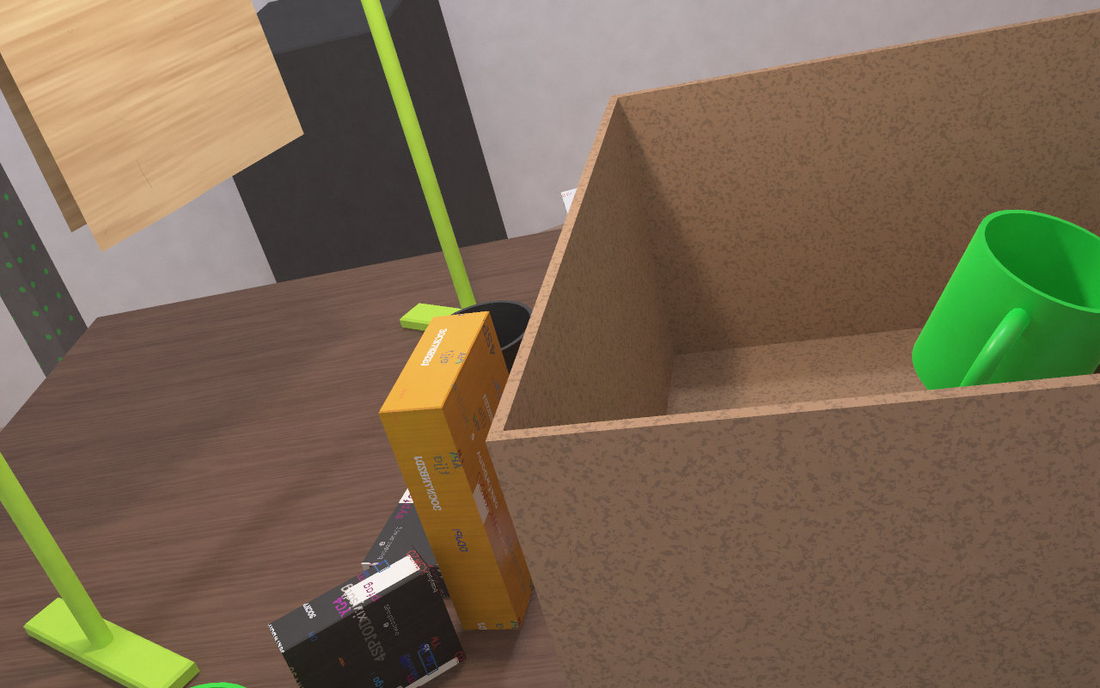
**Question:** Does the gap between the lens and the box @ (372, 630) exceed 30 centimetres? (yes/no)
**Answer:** yes

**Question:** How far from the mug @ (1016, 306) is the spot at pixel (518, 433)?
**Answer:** about 24.3 centimetres

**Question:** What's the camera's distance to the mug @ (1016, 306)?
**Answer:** about 51.0 centimetres

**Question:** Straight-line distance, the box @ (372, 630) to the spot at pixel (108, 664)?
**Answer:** about 21.6 centimetres

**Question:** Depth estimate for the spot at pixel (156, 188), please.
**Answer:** about 71.0 centimetres

